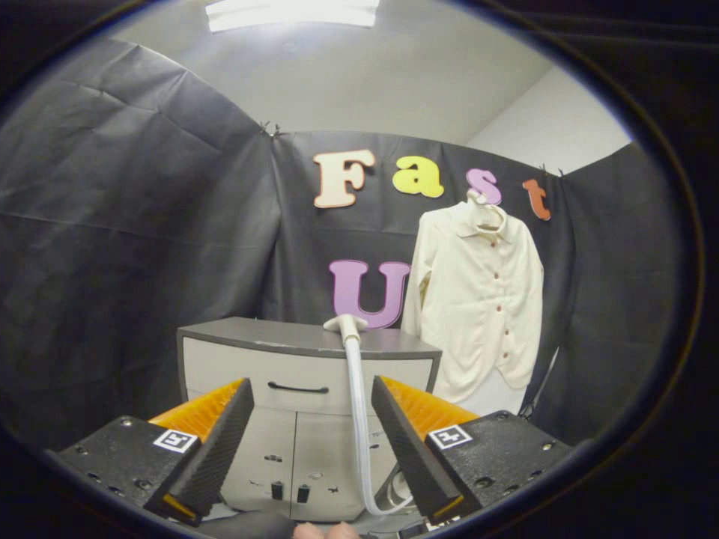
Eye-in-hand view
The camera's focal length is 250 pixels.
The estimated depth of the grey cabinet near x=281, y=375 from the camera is 0.377 m.
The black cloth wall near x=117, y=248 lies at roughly 0.335 m from the camera.
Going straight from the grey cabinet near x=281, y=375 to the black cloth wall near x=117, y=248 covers 0.479 m.
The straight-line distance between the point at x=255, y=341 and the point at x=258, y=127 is 1.062 m.
